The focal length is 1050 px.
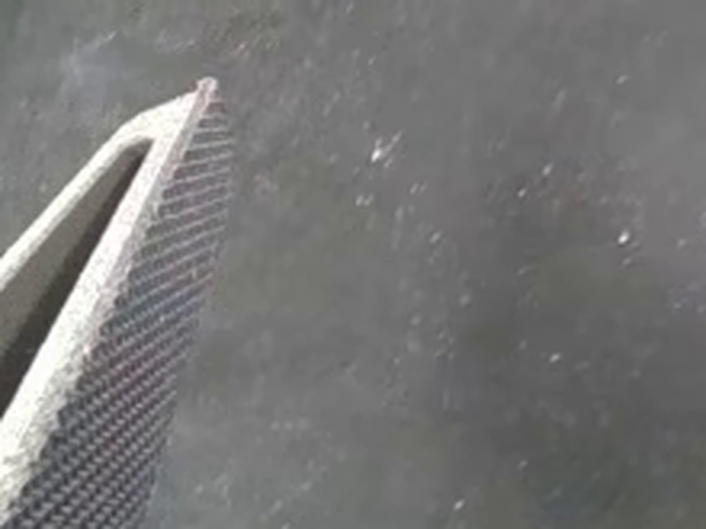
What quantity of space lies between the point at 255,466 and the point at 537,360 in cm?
5.4

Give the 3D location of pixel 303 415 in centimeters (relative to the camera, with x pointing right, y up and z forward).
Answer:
(-0.8, -2.7, 19.2)

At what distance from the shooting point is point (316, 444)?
19.1 cm

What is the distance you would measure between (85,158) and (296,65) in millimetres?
44

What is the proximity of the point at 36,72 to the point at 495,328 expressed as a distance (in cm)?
10.2

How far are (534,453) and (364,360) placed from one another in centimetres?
3.5

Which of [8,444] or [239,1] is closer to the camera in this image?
[8,444]

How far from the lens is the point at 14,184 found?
206 mm

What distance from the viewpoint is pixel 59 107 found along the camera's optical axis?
0.211 metres

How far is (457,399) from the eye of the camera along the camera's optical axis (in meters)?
0.192

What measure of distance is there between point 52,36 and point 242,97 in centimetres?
3.9

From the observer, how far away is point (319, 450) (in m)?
0.190

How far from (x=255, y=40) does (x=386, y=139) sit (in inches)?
1.35

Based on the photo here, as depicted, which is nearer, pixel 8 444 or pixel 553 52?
pixel 8 444

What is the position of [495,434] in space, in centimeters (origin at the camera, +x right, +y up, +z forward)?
(2.6, -3.1, 19.0)

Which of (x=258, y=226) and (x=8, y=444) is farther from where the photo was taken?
(x=258, y=226)

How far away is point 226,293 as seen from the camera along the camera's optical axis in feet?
0.654

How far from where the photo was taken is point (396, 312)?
197 millimetres

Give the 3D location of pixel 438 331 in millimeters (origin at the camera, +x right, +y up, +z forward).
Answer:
(16, -12, 196)

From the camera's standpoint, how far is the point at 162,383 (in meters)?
0.113

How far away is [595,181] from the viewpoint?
8.02 inches
